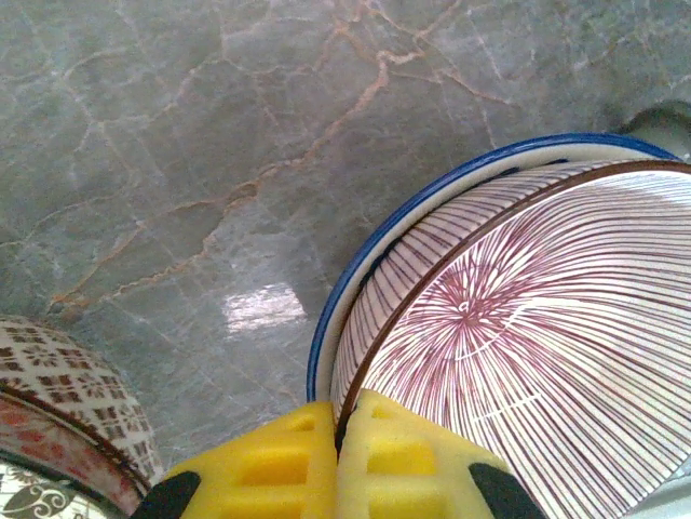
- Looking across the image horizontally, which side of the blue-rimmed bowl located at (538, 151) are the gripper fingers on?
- Left
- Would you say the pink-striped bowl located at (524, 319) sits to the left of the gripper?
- Nope
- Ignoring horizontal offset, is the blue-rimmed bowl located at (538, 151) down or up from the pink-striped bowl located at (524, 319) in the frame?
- Up
